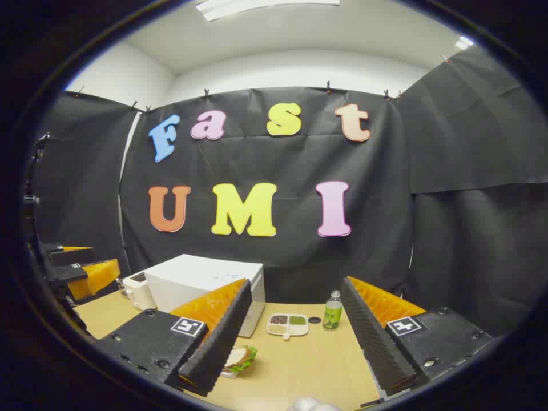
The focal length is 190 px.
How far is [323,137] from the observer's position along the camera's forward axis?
2.970 ft

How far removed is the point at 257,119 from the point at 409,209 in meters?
1.041

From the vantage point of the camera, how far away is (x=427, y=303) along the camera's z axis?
0.530m

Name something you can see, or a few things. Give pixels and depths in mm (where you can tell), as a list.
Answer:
- divided snack tray [287,324]: 584 mm
- sandwich [240,358]
- green bottle [332,311]: 513 mm
- microwave [197,282]: 536 mm

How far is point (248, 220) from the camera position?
3.170 ft

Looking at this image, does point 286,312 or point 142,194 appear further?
point 142,194

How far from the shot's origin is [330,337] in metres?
0.479

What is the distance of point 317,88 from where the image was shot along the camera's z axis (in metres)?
0.921

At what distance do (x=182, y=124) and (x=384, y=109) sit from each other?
4.303 ft

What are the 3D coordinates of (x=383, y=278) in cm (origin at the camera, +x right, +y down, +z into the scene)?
(59.9, 46.4, 80.5)

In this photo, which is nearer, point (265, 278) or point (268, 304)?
point (268, 304)

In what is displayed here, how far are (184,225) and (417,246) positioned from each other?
52.29 inches

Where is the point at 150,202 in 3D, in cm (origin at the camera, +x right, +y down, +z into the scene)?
(-84.6, -3.0, 103.7)

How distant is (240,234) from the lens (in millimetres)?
960

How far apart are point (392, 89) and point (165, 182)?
1719mm

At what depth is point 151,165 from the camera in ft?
3.441

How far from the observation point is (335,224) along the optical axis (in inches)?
34.64

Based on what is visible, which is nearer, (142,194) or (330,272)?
(330,272)
